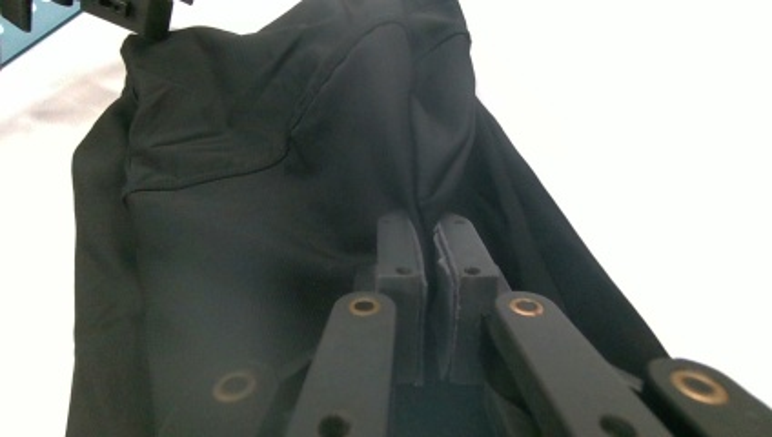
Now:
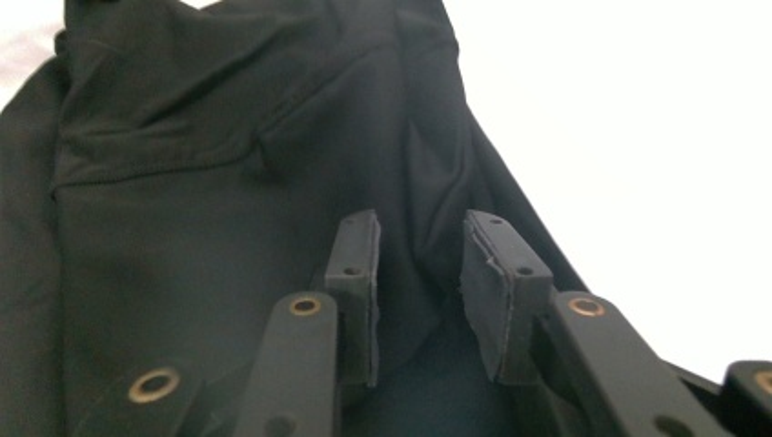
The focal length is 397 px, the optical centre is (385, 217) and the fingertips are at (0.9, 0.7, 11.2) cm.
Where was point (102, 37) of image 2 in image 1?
[158, 71]
